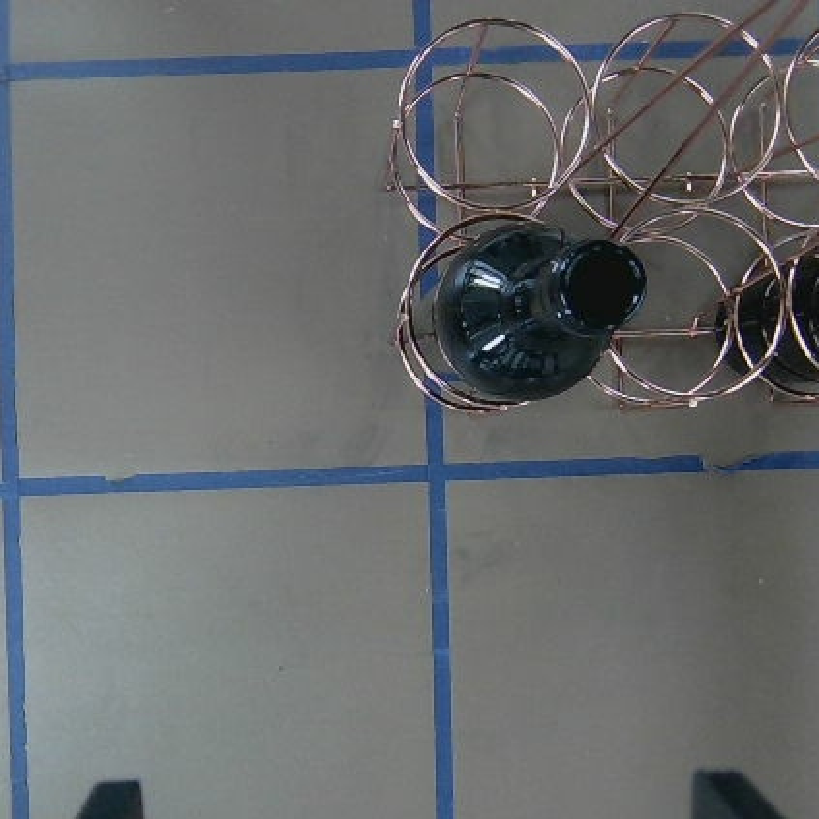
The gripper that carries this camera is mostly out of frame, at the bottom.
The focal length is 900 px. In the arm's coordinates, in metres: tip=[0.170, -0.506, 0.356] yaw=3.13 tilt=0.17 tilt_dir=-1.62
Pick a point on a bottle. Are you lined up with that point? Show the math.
Bottle: pixel (541, 339)
Going straight down, the gripper lands at: (365, 599)
Offset right in the picture: about 0.062 m
Offset up in the picture: about 0.112 m
Picture right, in the arm's axes = (cos(yaw), sin(yaw)) = (cos(3.13), sin(3.13)) = (-1.000, 0.012)
Picture up, in the arm's axes = (-sin(yaw), cos(yaw)) = (-0.012, -1.000)
Move = offset right * picture right + offset up * picture up = 0.062 * (-1.000, 0.012) + 0.112 * (-0.012, -1.000) = (-0.063, -0.111) m
Goal = tip + move = (0.170, -0.506) + (-0.063, -0.111) = (0.107, -0.617) m
Length of the move = sqrt((-0.063)^2 + (-0.111)^2) = 0.128 m
Lined up (within 0.02 m)? 0.128 >= 0.02, so no
